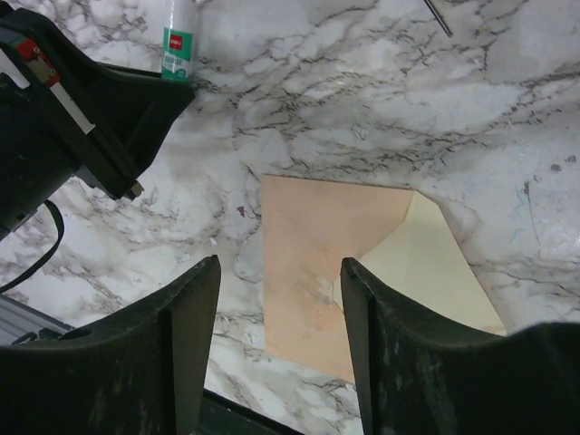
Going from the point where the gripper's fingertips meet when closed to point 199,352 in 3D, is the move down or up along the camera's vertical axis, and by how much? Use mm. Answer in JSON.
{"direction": "down", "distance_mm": 25}

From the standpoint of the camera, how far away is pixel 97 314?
44.5cm

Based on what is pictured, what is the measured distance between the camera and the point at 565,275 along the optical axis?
19.5cm

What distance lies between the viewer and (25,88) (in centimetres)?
14.8

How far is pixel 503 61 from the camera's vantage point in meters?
0.181

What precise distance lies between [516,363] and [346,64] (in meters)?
0.212

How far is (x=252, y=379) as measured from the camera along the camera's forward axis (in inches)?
13.45

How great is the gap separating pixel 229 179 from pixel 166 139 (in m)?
0.072

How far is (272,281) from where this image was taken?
0.962ft

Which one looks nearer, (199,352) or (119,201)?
(199,352)

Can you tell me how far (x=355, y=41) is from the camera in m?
0.212

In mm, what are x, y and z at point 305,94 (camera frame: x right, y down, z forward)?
(9, -83, 236)

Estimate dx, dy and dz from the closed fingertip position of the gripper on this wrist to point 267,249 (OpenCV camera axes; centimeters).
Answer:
(-1.4, 0.4, 13.6)

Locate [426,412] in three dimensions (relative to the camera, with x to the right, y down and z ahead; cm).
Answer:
(2.3, 3.3, 6.1)

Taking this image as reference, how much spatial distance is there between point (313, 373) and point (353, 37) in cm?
25.8

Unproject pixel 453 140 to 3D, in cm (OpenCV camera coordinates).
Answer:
(9.2, -4.5, 20.2)

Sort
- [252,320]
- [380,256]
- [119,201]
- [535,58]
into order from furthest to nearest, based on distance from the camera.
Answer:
[119,201] → [252,320] → [380,256] → [535,58]

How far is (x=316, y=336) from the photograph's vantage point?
287mm

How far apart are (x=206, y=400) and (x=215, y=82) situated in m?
0.328

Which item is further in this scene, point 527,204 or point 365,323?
point 527,204

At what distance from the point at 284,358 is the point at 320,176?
168 millimetres

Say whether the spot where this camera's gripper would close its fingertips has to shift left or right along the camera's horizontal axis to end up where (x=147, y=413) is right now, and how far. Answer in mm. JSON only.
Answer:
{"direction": "left", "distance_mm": 26}

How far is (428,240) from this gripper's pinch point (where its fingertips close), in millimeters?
119

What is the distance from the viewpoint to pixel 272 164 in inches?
10.36

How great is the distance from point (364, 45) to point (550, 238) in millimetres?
152

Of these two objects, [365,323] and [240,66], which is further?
[240,66]

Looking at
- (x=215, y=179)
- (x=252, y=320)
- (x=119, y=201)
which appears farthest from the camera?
(x=119, y=201)
